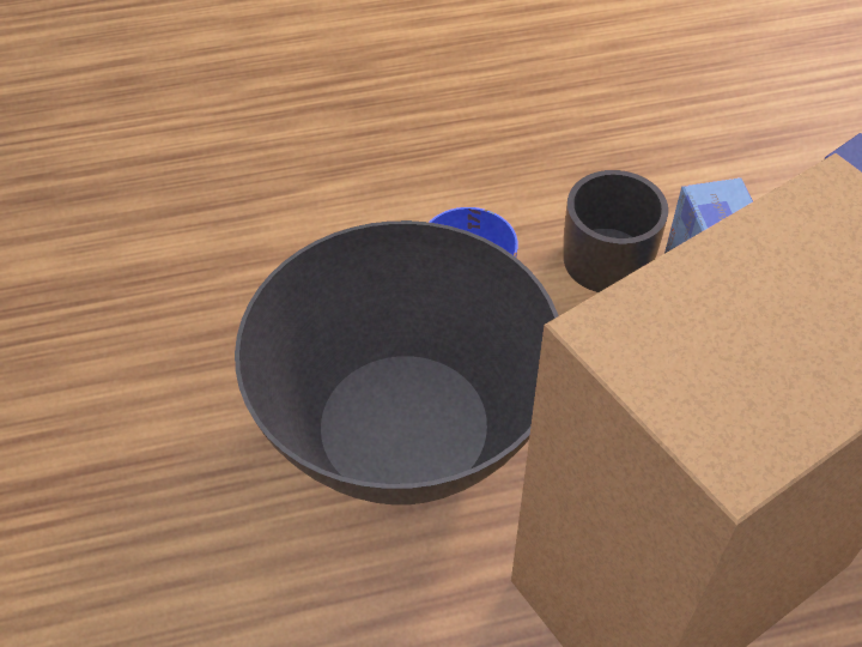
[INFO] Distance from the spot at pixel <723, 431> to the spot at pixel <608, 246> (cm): 23
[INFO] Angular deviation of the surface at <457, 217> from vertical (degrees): 1
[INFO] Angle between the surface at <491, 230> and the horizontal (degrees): 87
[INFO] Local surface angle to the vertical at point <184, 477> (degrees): 90
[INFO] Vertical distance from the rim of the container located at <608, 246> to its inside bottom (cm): 4
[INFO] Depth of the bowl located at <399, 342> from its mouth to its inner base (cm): 6
